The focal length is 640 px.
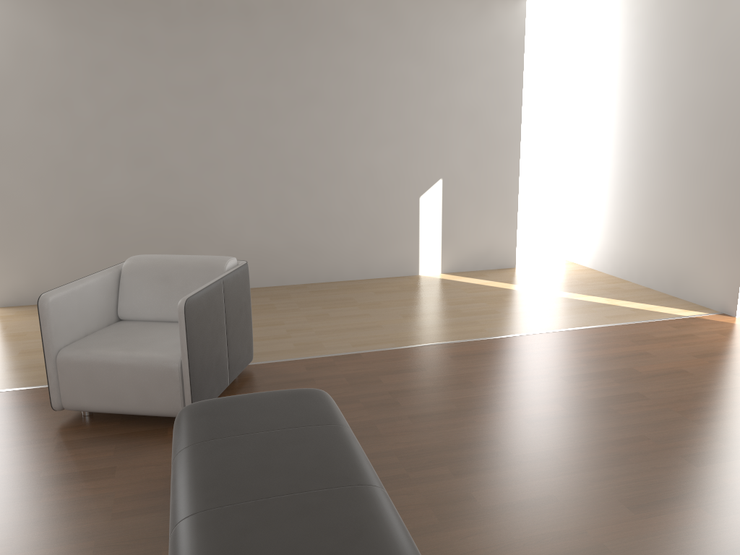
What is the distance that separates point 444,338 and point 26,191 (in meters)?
3.57

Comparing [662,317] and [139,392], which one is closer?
[139,392]

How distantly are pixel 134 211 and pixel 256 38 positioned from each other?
1.80 m

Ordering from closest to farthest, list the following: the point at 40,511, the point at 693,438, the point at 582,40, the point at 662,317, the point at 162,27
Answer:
the point at 40,511 → the point at 693,438 → the point at 662,317 → the point at 162,27 → the point at 582,40

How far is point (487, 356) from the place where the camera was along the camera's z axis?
4058 millimetres

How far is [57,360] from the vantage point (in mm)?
3128

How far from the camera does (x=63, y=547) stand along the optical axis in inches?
88.5

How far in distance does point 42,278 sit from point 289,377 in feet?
9.36

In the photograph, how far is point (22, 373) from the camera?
3.87 meters

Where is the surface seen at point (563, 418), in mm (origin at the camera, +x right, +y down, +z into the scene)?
(964, 701, 3195)

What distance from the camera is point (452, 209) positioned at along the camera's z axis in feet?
20.5

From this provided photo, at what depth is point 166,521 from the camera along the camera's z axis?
2391 millimetres

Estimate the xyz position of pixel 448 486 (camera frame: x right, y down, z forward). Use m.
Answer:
(0.32, 0.85, 2.60)

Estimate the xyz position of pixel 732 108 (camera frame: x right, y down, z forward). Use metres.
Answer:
(2.66, -1.24, 4.71)

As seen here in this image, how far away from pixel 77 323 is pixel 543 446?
2389mm

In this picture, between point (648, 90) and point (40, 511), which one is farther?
point (648, 90)

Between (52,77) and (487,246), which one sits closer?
(52,77)

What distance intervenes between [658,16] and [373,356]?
12.5 ft

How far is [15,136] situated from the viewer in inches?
201

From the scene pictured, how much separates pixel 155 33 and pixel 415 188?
261cm

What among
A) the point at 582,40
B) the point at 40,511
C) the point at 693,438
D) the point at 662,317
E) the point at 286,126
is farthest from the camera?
the point at 582,40

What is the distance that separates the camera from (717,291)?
4.97 metres

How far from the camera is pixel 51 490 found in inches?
103
